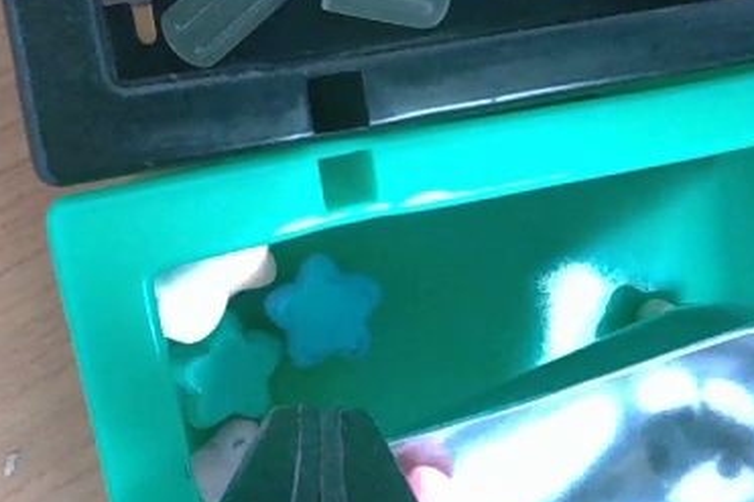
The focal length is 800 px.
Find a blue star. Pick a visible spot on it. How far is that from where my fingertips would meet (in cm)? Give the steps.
Where the fingertips would meet: at (321, 457), depth ≈ 9.5 cm
Blue star: at (326, 307), depth ≈ 16.5 cm
Ahead = object depth − fingertip depth = 16.5 − 9.5 = 7.0 cm
Right of the fingertips ≈ 0.2 cm
Down from the fingertips ≈ -0.6 cm
Total distance = √(ahead² + right² + down²) = √(7.0² + 0.2² + (-0.6)²) = 7.0 cm
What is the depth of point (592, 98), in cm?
10.4
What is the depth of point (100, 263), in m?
0.088
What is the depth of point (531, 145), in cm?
10.1
